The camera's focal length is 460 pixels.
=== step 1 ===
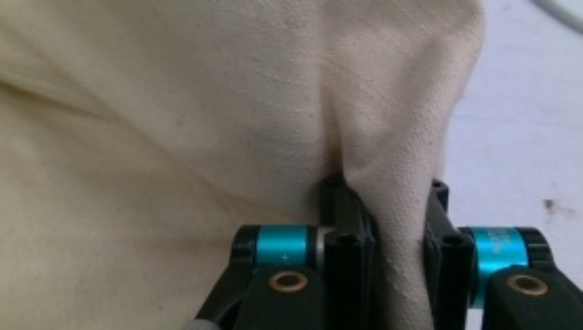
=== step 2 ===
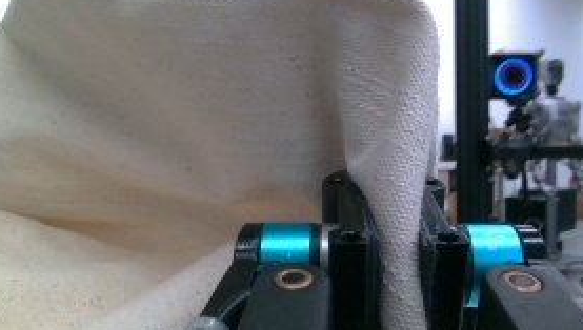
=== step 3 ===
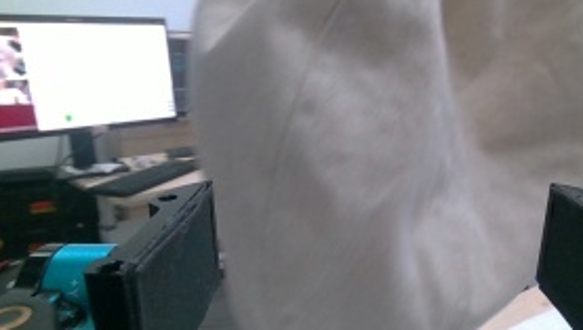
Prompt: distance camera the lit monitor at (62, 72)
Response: approx. 1.559 meters

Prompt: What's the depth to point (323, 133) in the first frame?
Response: approx. 0.121 meters

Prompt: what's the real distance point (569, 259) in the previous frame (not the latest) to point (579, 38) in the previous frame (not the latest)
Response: approx. 2.836 meters

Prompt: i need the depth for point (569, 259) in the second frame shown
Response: approx. 3.391 meters

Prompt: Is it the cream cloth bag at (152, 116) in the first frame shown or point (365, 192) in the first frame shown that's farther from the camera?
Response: the cream cloth bag at (152, 116) in the first frame shown

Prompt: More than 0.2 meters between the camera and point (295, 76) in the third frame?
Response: no

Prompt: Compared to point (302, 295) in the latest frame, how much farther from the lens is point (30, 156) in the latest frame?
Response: approx. 2.626 meters

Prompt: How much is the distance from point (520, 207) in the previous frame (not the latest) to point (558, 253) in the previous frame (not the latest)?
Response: approx. 0.504 meters

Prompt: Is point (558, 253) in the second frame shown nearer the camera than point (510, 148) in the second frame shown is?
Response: no

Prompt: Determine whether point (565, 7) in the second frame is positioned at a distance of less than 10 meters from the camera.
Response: yes

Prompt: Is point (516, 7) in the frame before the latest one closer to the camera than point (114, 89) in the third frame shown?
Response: no

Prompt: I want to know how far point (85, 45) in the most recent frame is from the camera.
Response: approx. 1.586 meters

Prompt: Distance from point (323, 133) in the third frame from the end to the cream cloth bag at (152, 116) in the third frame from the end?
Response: approx. 0.054 meters

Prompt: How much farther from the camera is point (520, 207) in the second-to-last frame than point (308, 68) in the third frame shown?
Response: 3.757 meters

